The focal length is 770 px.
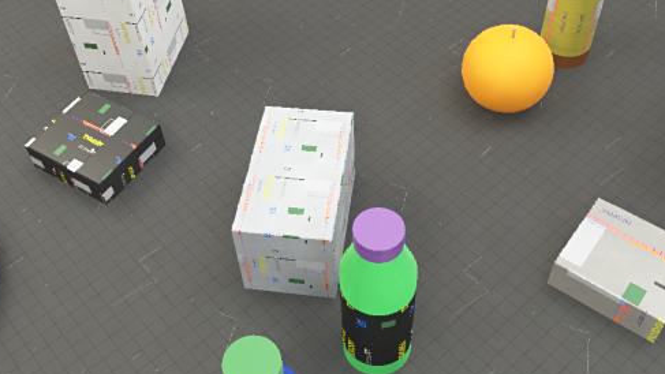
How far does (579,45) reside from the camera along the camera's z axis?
27.51 inches

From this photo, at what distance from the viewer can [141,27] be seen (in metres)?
0.657

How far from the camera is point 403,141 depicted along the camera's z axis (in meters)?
0.671

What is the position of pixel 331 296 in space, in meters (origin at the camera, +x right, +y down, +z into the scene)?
(-0.001, 0.081, 0.576)

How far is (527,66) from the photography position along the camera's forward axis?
635 millimetres

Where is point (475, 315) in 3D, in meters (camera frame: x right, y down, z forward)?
(0.103, 0.093, 0.565)

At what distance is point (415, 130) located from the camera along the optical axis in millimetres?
679

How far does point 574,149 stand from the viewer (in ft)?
2.162

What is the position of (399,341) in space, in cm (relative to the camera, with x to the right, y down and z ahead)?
(4.3, 10.0, 50.9)

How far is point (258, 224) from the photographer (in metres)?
0.527

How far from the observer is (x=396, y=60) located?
735 mm

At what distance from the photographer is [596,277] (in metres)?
0.547
